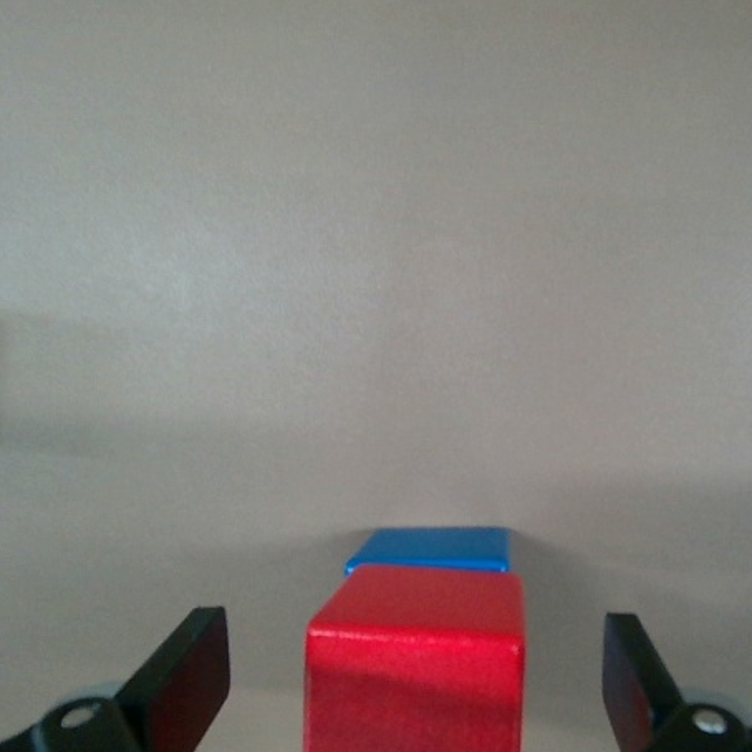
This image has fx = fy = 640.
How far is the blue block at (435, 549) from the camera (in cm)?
21.3
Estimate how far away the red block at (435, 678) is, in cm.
14.3
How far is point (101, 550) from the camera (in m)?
0.248
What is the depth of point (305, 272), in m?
0.242
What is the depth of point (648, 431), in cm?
23.4
